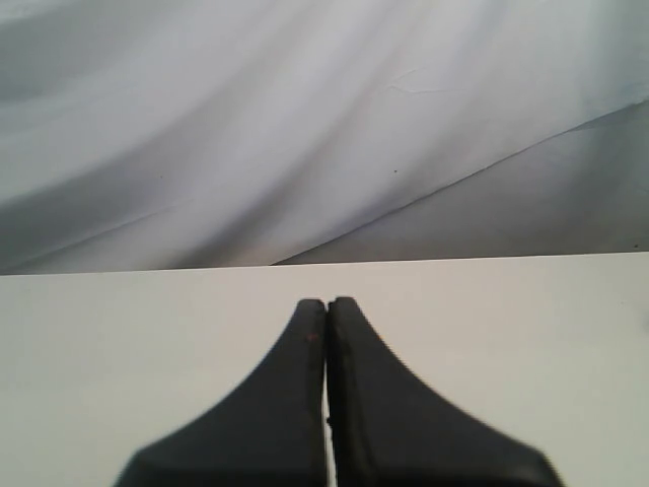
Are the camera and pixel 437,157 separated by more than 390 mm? yes
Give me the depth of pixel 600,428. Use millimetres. 410
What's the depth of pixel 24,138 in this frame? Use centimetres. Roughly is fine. 87
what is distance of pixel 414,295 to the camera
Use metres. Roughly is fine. 0.63
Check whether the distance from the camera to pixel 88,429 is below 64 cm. yes
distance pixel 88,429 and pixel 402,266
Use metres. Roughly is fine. 0.44
